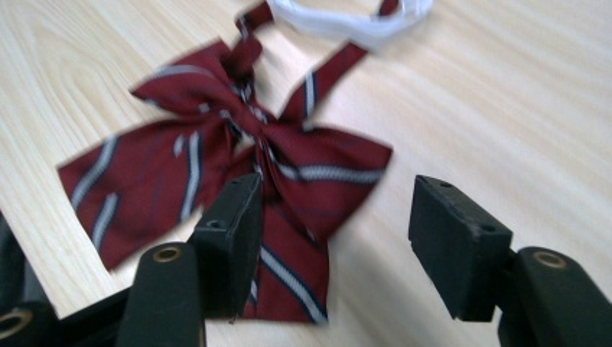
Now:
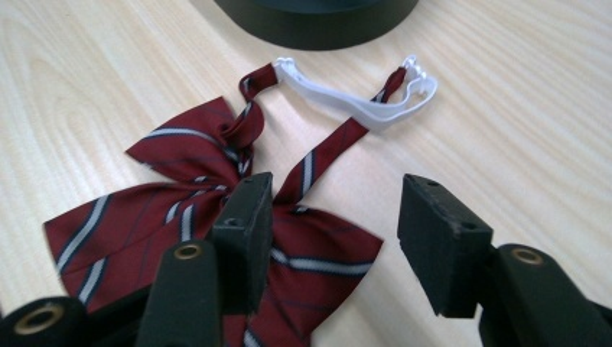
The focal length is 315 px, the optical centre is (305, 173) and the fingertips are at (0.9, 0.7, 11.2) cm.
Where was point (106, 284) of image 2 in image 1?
[119, 216]
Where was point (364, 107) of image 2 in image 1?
[361, 26]
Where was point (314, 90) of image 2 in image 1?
[309, 17]
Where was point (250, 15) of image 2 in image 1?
out of view
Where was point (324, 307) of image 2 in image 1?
[339, 211]
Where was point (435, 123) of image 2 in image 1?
[434, 39]
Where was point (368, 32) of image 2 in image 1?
out of view
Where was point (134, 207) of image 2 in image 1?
[143, 145]
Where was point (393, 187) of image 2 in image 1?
[399, 103]
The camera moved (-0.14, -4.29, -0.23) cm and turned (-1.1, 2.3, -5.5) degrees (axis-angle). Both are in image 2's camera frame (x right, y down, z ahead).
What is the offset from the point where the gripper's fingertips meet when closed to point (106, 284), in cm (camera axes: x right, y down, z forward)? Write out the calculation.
In image 1: (119, 216)
Lens distortion: small
Without the rotation = (119, 216) rotated by (1.1, -2.3, 5.5) degrees = (99, 192)
Disparity in y = 192 - 284 = -92 px
Pixels from centre = 192 - 173 = 19 px
Depth = (focal length * move down - pixels from centre * move ahead) / disparity = (315 * (-4.29) - 19 * (-0.23)) / (-92) = (-1351.35 - (-4.37)) / (-92) = -1346.98 / (-92) = 14.6 cm
Right of the camera = (x - centre x) * depth / focal length = (106 - 305) * 14.6 / 315 = -9.2 cm
Down from the camera = (y - centre y) * depth / focal length = (284 - 173) * 14.6 / 315 = 5.1 cm
From the fingertips = (right, down, depth) - fingertips = (-9.2, 5.1, 14.6) - (0.9, 0.7, 11.2) = (-10.1, 4.4, 3.4) cm
Between the fingers? no
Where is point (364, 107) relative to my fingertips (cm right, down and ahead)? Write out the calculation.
In image 1: (361, 26)
Lens distortion: small
Without the rotation = (361, 26) rotated by (1.1, -2.3, 5.5) degrees = (363, 25)
Disparity in y = 25 - 107 = -82 px
Pixels from centre = 25 - 173 = -148 px
Depth = (focal length * move down - pixels from centre * move ahead) / disparity = (315 * (-4.29) - (-148) * (-0.23)) / (-82) = (-1351.35 - 34.04) / (-82) = -1385.39 / (-82) = 16.9 cm
Right of the camera = (x - centre x) * depth / focal length = (364 - 305) * 16.9 / 315 = 3.2 cm
Down from the camera = (y - centre y) * depth / focal length = (107 - 173) * 16.9 / 315 = -3.5 cm
From the fingertips = (right, down, depth) - fingertips = (3.2, -3.5, 16.9) - (0.9, 0.7, 11.2) = (2.3, -4.2, 5.7) cm
Between the fingers? no
